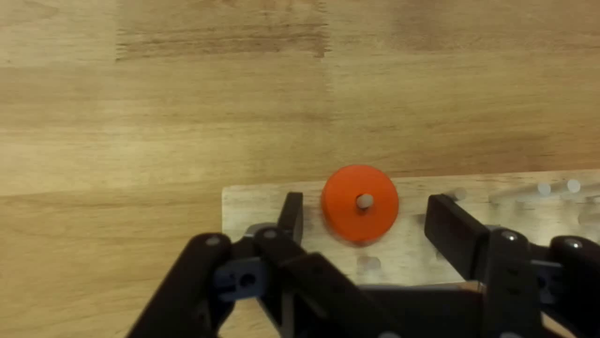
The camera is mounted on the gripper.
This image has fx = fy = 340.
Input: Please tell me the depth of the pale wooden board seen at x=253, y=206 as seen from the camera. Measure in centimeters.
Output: Roughly 19.9 centimeters
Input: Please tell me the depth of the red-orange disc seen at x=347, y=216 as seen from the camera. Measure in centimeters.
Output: Roughly 18.6 centimeters
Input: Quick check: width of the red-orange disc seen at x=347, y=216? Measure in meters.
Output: Roughly 0.043 meters
